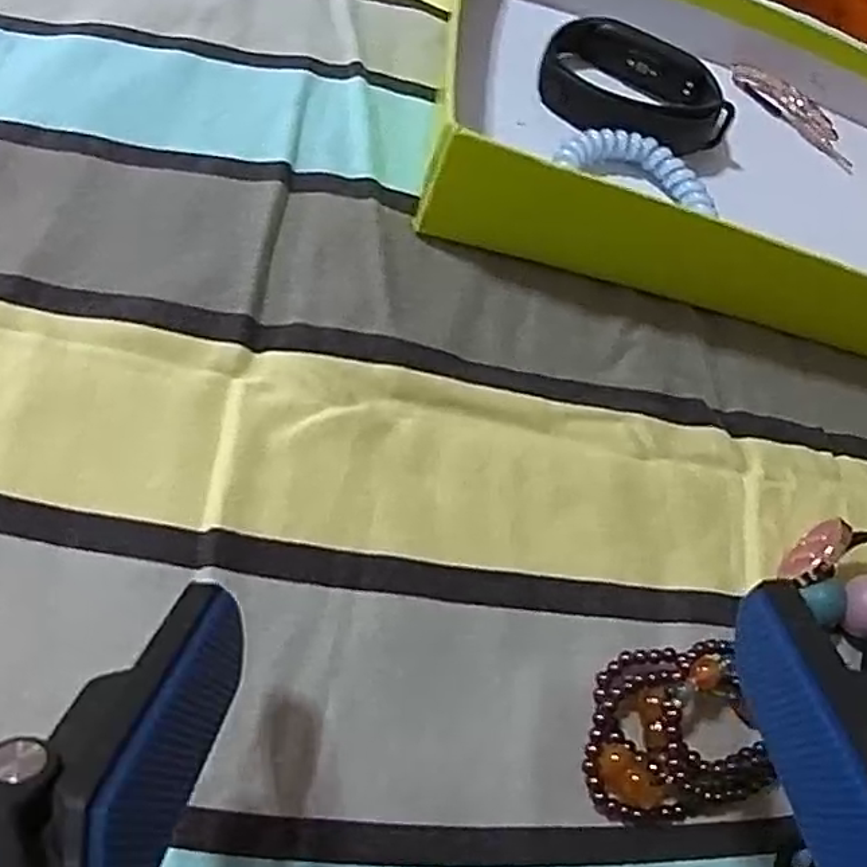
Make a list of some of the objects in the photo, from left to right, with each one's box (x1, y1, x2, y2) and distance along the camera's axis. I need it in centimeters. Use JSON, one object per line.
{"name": "black smart band", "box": [538, 16, 734, 155], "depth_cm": 24.9}
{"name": "blue spiral hair tie", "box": [551, 129, 718, 218], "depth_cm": 24.0}
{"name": "dark beaded bracelet", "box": [582, 640, 774, 823], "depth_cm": 14.3}

